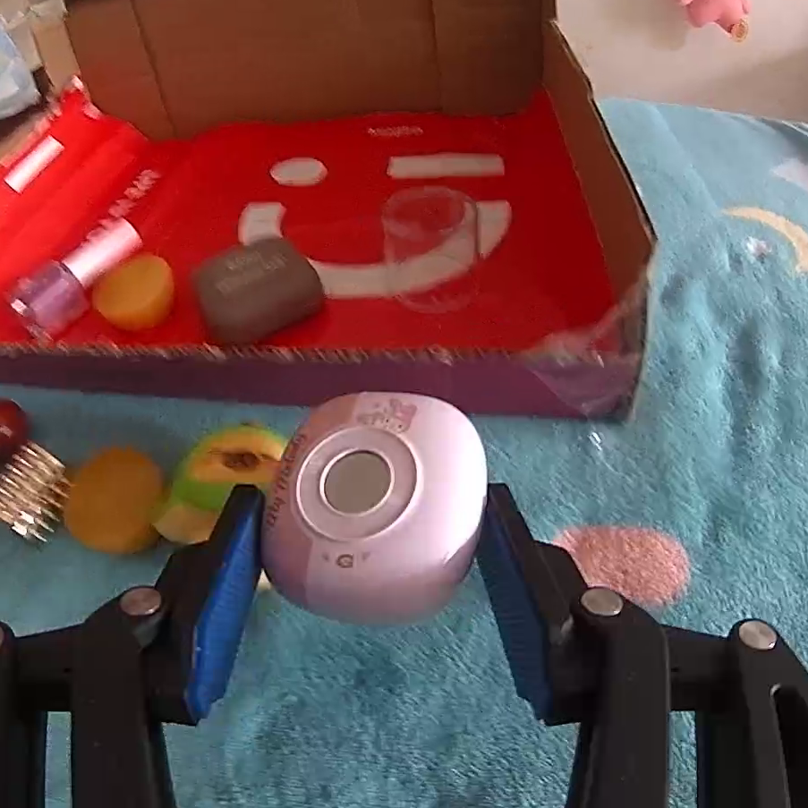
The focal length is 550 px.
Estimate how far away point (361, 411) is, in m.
0.11
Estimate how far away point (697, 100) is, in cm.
96.5
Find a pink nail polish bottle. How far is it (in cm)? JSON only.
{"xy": [77, 276], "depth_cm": 24.5}
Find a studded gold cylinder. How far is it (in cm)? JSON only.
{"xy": [28, 486], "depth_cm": 15.6}
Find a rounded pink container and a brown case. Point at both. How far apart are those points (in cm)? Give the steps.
Rounded pink container: pixel (377, 508), depth ≈ 10.1 cm
Brown case: pixel (260, 298), depth ≈ 20.6 cm
Difference across the image ≈ 6.7 cm
Depth difference = 20.6 - 10.1 = 10.5 cm
Distance = √(difference across the image² + depth difference²) = √(6.7² + 10.5²) = 12.5 cm
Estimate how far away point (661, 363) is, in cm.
18.1
